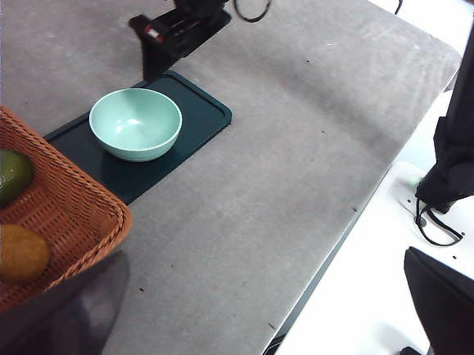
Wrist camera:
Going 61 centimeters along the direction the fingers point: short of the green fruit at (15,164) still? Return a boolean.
False
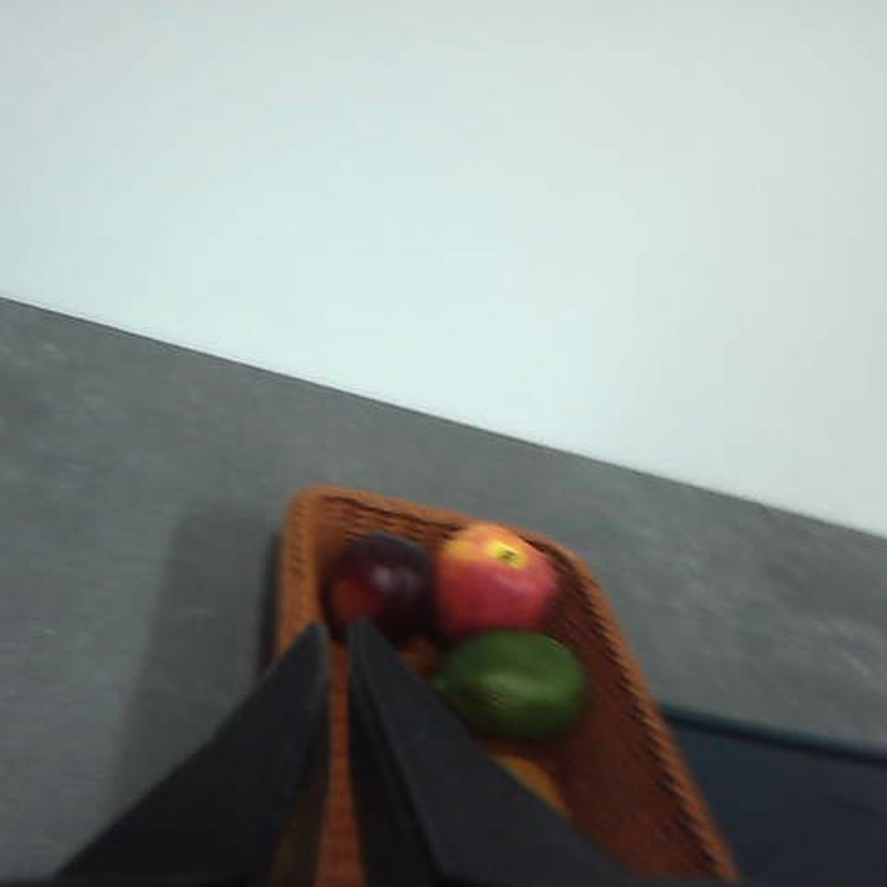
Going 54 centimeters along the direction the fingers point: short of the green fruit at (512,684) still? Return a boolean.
False
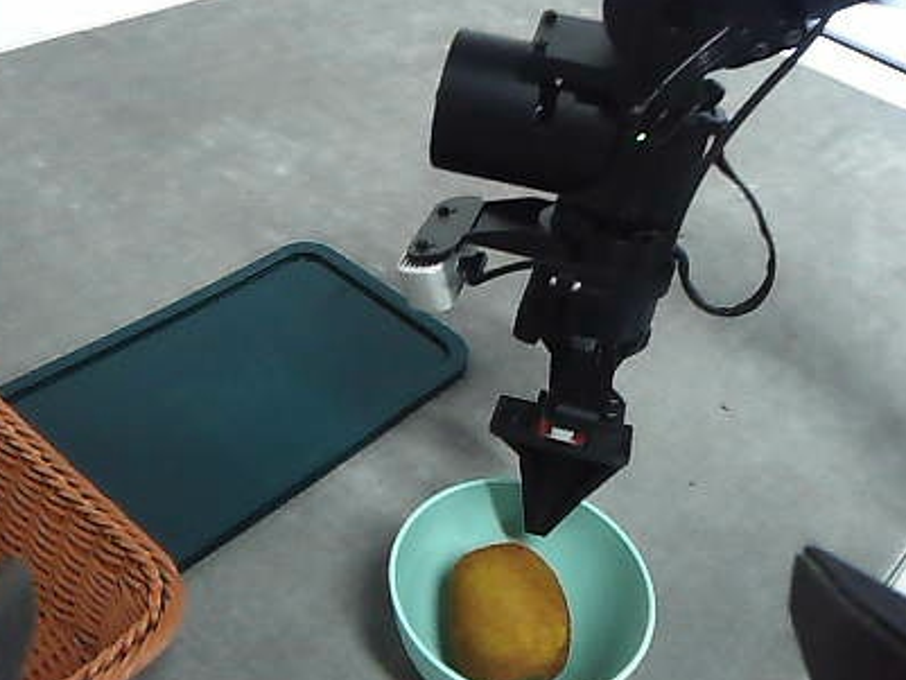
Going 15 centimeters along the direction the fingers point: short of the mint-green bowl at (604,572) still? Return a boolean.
True
